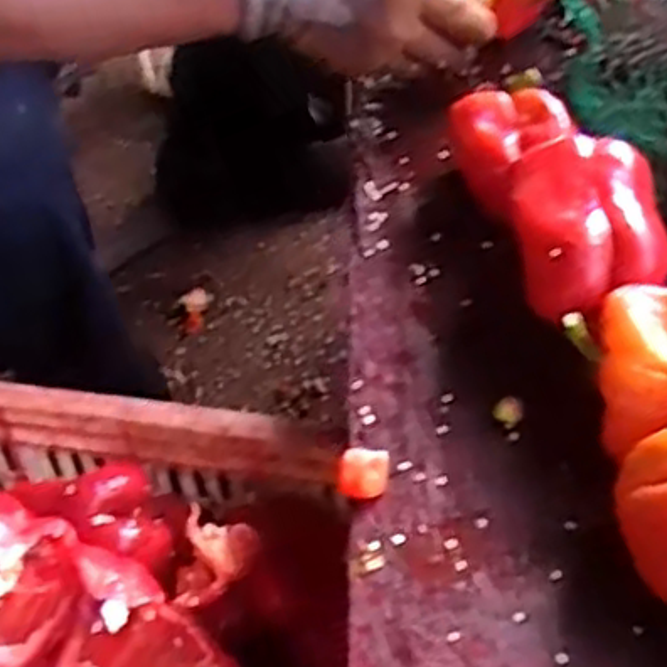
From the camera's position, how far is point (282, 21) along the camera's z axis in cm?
63.1

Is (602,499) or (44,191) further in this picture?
(44,191)

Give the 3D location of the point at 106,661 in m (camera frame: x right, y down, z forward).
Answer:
(-0.117, 0.169, 0.553)

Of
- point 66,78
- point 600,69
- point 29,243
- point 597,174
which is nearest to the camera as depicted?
point 597,174

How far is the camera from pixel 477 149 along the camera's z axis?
0.602 metres

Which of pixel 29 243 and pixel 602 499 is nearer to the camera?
pixel 602 499

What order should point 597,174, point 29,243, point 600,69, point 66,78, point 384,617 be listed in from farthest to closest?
point 66,78
point 29,243
point 600,69
point 597,174
point 384,617

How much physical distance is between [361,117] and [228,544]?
0.303m

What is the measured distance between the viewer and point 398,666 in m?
0.433

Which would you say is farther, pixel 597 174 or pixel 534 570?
pixel 597 174

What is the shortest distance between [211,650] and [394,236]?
0.251 metres

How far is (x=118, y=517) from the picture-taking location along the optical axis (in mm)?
597

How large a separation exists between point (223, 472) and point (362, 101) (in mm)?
277

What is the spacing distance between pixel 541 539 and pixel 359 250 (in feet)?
0.700

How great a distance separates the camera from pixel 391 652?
43.7cm

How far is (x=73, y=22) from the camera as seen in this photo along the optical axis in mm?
611

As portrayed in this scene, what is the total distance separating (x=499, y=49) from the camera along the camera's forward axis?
75.9 cm

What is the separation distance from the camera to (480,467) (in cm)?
50.2

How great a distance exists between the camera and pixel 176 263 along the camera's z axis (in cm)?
117.1

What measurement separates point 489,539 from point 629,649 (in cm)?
7.4

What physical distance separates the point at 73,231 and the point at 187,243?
1.674 feet

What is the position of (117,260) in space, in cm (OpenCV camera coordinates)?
(-24.1, -8.2, 116.7)

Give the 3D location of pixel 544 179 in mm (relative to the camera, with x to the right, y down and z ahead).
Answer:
(107, -78, 529)
